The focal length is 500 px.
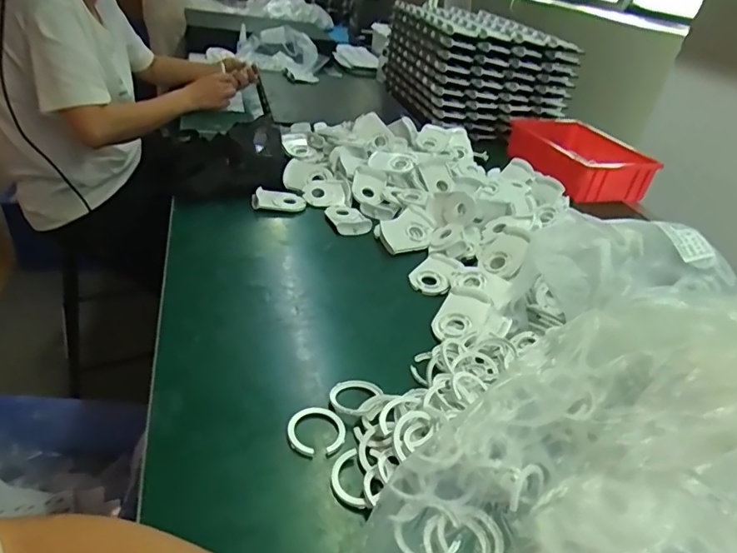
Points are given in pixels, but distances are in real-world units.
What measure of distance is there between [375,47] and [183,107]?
129.5cm

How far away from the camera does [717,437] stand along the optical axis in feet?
1.250

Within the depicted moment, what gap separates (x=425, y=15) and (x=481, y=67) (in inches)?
10.25

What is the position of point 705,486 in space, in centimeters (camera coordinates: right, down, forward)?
(23.4, 14.6, 34.8)

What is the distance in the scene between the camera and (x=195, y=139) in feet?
3.219

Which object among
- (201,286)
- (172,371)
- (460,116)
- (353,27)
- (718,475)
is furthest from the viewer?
(353,27)

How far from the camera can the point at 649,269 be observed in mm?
603

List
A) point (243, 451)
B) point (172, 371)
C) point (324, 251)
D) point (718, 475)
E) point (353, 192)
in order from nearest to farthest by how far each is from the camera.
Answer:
point (718, 475), point (243, 451), point (172, 371), point (324, 251), point (353, 192)

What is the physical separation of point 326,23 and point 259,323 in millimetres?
2439

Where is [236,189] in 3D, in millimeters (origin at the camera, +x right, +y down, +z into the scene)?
(-220, -145, 838)

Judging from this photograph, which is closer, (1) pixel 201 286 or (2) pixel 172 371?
(2) pixel 172 371

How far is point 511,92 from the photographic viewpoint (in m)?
1.270

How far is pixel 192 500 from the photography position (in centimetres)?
38.0

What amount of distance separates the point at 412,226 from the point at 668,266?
349mm

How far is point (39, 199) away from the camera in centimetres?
110.8

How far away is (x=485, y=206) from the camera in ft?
2.616

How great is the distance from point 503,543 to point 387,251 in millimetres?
453

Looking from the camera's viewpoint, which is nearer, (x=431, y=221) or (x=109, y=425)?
(x=431, y=221)

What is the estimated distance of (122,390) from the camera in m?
1.453

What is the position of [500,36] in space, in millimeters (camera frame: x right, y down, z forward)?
(311, -569, 1191)

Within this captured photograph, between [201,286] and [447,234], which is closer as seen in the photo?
[201,286]

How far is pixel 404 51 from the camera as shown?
1.443 m

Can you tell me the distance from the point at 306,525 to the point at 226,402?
0.143 m
